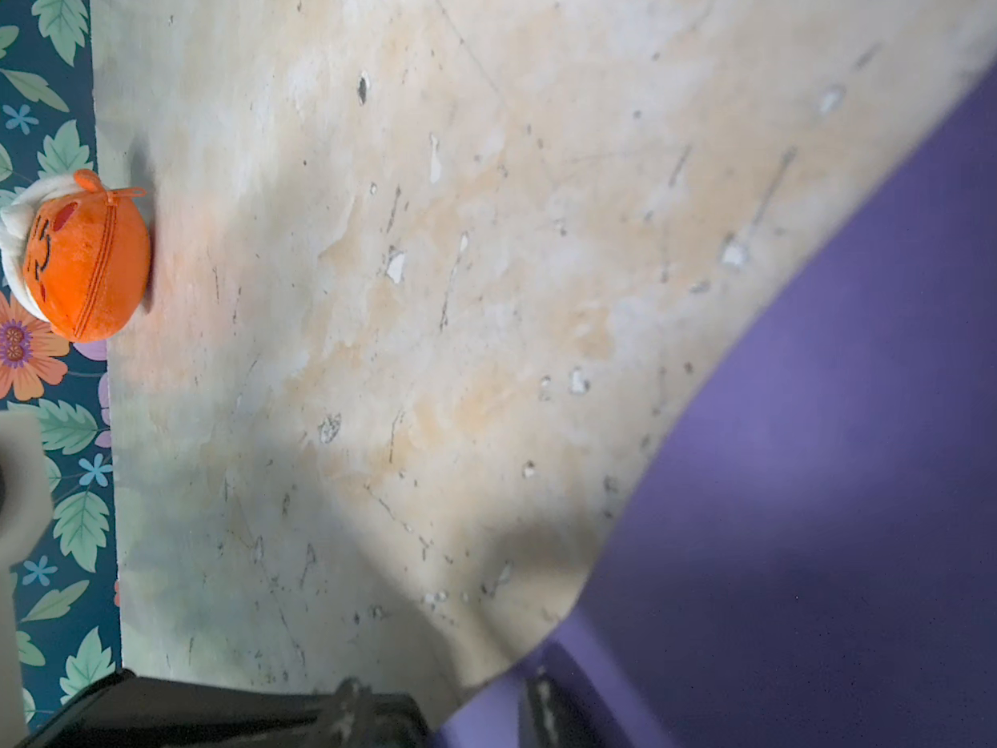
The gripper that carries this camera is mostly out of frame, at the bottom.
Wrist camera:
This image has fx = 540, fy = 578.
Give me the in-plane correction for aiming the gripper at the orange plush toy located at (74,238). (in centimeters) Digits only. Count right and down as positive.
-19.0, -3.4
How far must I push the gripper forward so the fingertips line up with the orange plush toy located at (74,238)? (in centimeters) Digits only.
22.3
Are my finger tips less than 3 cm off from the purple paper located at (800,651)? (Y/N)
N
